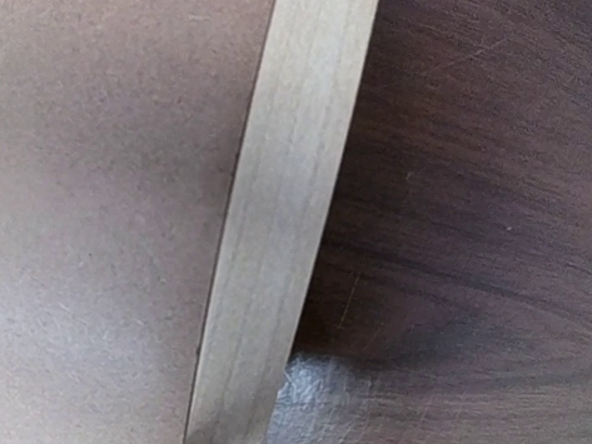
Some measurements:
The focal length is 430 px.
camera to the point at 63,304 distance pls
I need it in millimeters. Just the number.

93

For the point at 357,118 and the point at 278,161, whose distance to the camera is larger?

point at 357,118

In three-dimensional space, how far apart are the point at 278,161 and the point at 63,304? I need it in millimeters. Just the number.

65

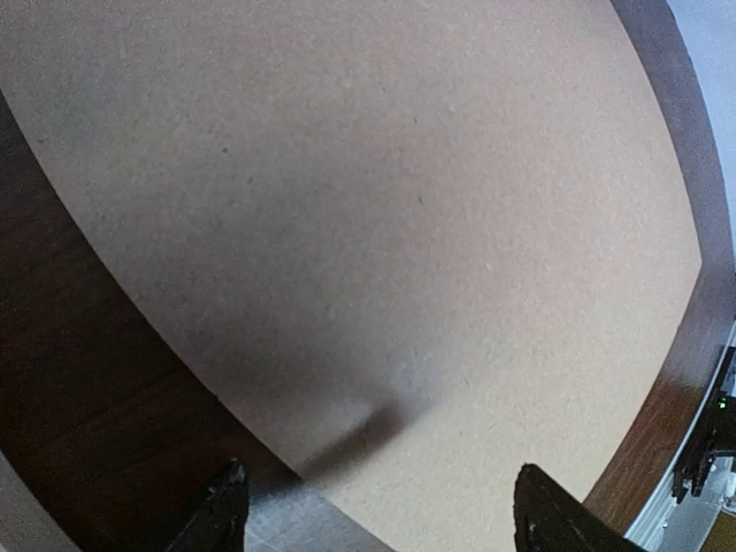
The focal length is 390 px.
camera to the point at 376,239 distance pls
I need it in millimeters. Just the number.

110

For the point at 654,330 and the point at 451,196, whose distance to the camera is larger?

point at 654,330

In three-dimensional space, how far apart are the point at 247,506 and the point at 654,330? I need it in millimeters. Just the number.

242

